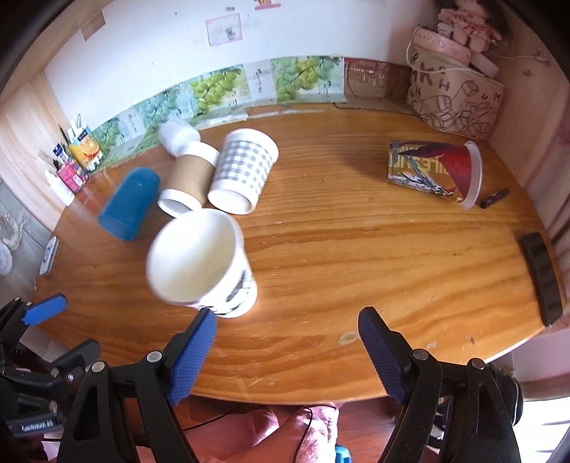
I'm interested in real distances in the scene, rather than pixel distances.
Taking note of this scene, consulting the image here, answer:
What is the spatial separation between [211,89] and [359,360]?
56.9cm

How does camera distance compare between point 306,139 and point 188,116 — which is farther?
point 188,116

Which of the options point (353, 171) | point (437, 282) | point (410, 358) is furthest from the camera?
point (353, 171)

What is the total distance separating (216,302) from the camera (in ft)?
0.446

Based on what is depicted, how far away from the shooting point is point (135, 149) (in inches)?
16.13

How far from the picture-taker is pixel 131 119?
40.0cm

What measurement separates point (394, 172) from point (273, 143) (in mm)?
147

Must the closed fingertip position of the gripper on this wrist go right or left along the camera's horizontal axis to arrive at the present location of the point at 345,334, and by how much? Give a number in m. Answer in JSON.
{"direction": "right", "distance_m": 0.049}

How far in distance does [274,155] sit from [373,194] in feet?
0.430

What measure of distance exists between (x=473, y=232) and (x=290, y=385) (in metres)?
0.280

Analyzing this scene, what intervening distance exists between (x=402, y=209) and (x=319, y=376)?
0.205m

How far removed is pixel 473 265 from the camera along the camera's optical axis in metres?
0.189

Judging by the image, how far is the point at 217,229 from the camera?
15.0 centimetres

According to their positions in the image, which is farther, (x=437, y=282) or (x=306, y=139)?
(x=306, y=139)

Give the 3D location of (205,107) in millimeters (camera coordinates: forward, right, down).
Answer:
(424, -202, -350)

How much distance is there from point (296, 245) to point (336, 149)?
0.577 feet

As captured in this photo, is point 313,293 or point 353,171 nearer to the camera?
point 313,293

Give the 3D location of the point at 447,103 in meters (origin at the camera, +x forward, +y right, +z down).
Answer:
(0.263, 0.306, -0.282)

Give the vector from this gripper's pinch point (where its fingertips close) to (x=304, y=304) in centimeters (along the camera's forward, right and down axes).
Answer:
(6.6, 1.3, 1.2)

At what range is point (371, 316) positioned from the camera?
9.8 centimetres

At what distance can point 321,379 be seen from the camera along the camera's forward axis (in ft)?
0.528

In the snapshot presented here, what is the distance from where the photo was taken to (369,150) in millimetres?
293

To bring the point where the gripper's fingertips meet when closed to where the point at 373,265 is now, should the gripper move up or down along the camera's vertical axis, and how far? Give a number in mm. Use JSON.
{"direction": "up", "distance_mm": 22}

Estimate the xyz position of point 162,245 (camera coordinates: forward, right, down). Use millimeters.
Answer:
(146, -95, -4)

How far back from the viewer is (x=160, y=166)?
340 millimetres

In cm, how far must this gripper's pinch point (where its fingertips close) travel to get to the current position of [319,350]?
7.1

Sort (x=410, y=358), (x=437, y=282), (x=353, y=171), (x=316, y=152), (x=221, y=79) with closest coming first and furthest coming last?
1. (x=410, y=358)
2. (x=437, y=282)
3. (x=353, y=171)
4. (x=316, y=152)
5. (x=221, y=79)
